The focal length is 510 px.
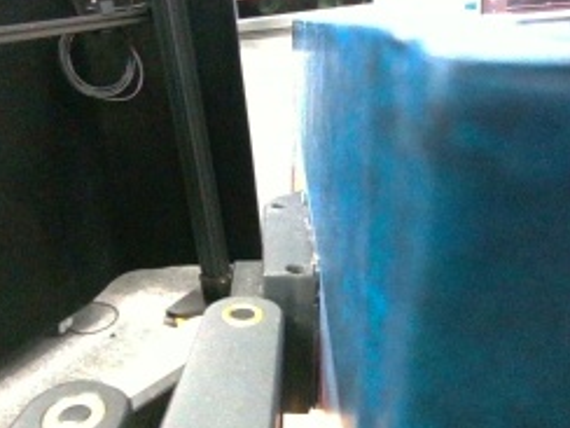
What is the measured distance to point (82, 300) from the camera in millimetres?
1749

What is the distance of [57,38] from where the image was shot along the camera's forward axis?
4.702 feet

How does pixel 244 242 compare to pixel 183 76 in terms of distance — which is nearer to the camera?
pixel 183 76

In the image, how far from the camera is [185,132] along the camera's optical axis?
5.346 ft

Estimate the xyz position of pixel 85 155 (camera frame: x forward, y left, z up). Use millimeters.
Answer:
(1608, 638, 187)

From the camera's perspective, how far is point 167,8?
1481 mm

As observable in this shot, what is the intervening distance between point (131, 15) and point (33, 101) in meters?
0.379

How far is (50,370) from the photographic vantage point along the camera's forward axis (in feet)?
5.457

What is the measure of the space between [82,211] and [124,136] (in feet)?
0.925

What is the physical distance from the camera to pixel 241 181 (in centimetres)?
170.2

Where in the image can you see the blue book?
[491,249]

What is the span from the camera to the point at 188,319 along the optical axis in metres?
1.863

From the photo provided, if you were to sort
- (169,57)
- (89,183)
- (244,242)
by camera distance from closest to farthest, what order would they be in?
(169,57) < (89,183) < (244,242)

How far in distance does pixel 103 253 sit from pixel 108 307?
310 mm

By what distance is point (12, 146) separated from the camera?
140.7 cm

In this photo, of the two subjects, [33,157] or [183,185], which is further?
[183,185]

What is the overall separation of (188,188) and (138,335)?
55.5cm

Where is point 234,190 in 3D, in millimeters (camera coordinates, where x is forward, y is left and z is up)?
(1728, 171, 80)
